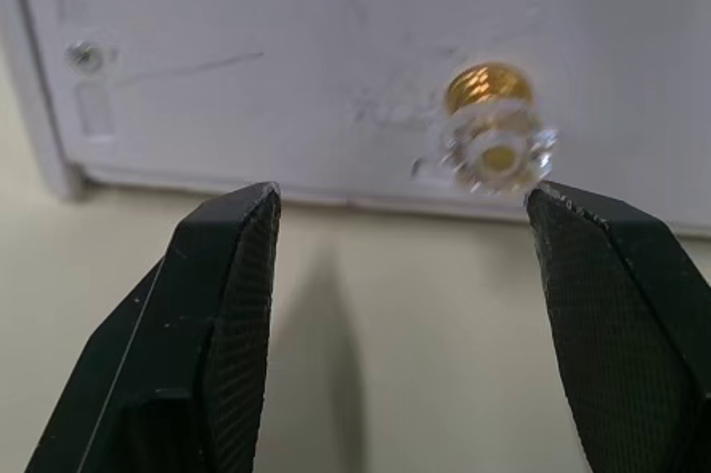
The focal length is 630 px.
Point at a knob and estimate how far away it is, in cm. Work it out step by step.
Pixel: (498, 148)
Endpoints: (499, 64), (499, 193)
Size in the image = 193 - 64 = 129 px
Physical size ≈ 2.1 cm
Depth = focal length * physical size / size in the image = 630 * 2.1 / 129 = 10.3 cm
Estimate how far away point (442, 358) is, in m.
0.10
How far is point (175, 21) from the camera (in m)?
0.10
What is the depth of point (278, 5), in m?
0.10
